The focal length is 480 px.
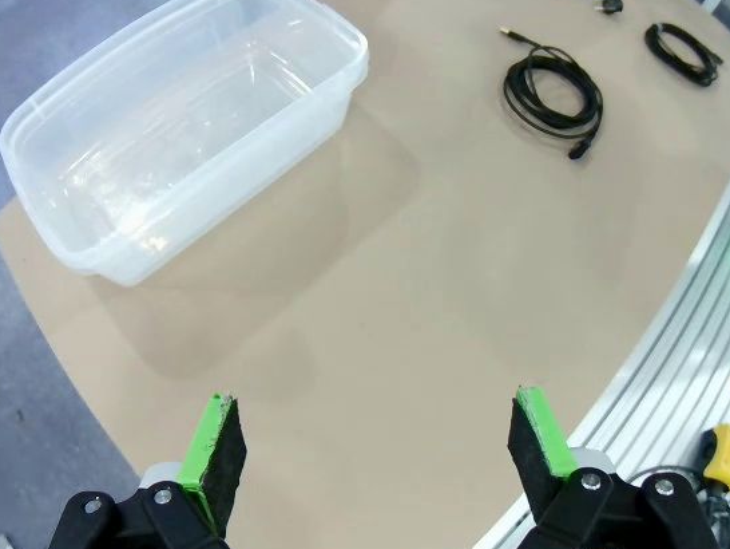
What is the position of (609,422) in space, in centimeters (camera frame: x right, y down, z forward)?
(32.5, 19.7, 56.9)

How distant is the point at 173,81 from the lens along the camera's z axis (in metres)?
0.483

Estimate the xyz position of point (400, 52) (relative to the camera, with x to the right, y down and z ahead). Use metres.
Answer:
(0.043, -0.275, 0.558)

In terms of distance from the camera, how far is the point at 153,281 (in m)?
0.437

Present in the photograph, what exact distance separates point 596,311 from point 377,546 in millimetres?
316

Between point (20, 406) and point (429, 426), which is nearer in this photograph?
point (429, 426)

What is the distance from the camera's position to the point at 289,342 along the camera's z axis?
0.429 m

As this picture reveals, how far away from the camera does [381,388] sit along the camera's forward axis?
42.1cm

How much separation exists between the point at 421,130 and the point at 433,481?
1.187 feet

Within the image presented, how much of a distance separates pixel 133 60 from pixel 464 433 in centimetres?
48.5

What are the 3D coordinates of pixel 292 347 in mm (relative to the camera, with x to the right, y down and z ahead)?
(-65, 65, 427)

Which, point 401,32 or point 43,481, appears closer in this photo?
point 401,32

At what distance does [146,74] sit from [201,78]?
0.070 meters

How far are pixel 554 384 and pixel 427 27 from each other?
467 mm

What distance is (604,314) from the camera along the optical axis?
1.517ft

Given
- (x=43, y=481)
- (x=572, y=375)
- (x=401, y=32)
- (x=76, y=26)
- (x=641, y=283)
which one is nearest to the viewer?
(x=572, y=375)

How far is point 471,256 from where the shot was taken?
1.546 ft

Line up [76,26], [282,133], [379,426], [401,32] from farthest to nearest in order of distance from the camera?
[76,26]
[401,32]
[379,426]
[282,133]

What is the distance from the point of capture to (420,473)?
398 millimetres

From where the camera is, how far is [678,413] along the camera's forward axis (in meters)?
0.577

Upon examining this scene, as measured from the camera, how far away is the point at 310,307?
441 mm

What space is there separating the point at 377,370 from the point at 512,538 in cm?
30.5

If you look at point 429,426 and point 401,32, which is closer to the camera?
point 429,426
